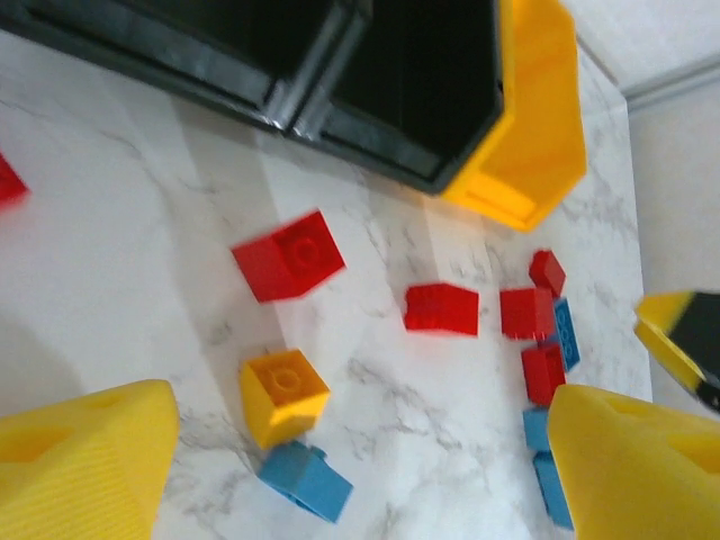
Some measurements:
[request] Is point <71, 25> or point <129, 219> the nearer one?
[reply] Point <71, 25>
[request] Find the real distance, not the image one, between the blue lego at <304, 482> and the yellow lego at <280, 393>. Measure in cm.
[reply] ~4.1 cm
[request] Depth reading at the yellow lego at <280, 393> (cm)?
[reply] ~20.1 cm
[request] Relative to the camera, is the blue lego at <304, 482> farther off than point <551, 324>?
[reply] Nope
[request] For this image, determine the depth of point <447, 493>. Measure in cm.
[reply] ~30.5 cm
